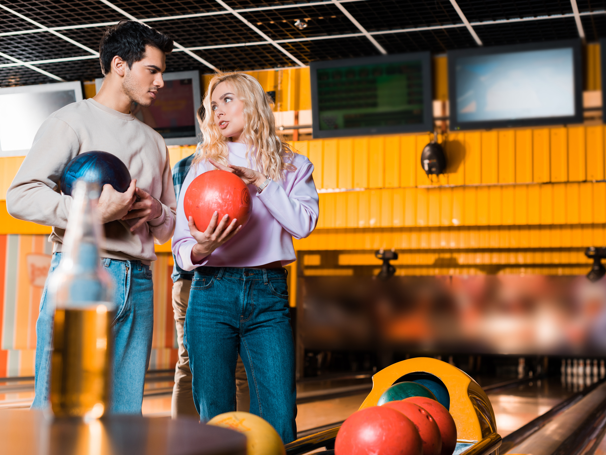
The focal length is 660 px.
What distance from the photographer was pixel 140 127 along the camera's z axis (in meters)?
1.86

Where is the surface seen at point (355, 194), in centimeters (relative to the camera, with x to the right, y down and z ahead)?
(55, -35, 685)

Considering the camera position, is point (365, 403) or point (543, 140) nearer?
point (365, 403)

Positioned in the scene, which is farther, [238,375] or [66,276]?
[238,375]

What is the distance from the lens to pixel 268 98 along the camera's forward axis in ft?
6.52

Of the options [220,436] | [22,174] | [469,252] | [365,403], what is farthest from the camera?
[469,252]

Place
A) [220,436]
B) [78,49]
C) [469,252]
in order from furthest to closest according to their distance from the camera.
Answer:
1. [469,252]
2. [78,49]
3. [220,436]

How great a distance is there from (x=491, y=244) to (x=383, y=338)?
345cm

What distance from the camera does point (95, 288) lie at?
0.67 meters

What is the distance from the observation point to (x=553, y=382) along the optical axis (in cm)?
978

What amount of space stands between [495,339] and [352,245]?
9.76 feet

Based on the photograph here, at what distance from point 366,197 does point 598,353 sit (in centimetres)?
515

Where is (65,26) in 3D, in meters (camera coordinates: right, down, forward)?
(-1.64, -1.39, 4.54)

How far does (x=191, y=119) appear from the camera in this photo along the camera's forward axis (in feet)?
17.2

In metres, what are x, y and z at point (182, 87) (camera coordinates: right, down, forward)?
(-0.95, -1.11, 5.22)

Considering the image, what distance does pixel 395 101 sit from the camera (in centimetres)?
486

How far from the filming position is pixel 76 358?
0.65 meters

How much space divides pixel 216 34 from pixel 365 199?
267 cm

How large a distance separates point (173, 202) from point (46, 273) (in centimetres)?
747

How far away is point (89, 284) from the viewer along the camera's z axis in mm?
665

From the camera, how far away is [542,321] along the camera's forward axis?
9998mm

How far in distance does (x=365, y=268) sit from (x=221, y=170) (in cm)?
967

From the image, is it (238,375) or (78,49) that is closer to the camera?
(238,375)
